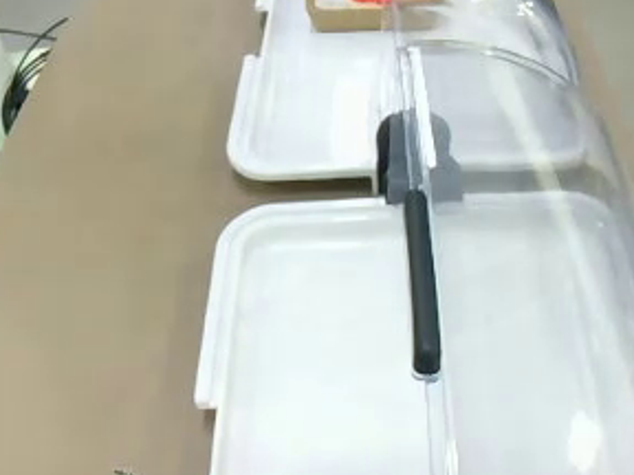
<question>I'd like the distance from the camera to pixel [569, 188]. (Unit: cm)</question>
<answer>40.5 cm</answer>
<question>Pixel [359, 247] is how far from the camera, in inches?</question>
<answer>23.5 in</answer>
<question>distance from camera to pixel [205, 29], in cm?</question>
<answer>86.3 cm</answer>
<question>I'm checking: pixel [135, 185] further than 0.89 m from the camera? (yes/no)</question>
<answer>No</answer>
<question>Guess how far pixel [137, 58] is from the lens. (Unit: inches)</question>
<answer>33.1 in</answer>
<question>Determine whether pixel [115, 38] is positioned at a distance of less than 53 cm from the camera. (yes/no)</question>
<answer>No</answer>
